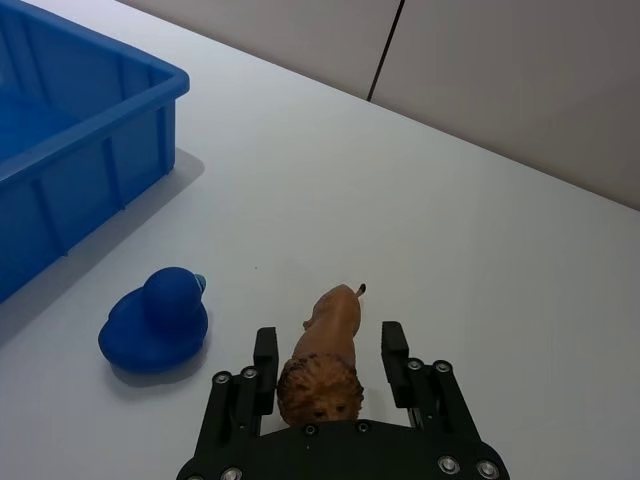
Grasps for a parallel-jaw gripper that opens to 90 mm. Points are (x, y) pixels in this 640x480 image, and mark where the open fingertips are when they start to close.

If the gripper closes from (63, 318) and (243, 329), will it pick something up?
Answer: Yes

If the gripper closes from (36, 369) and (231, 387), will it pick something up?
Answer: No

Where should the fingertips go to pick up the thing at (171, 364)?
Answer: [[83, 320], [224, 339]]

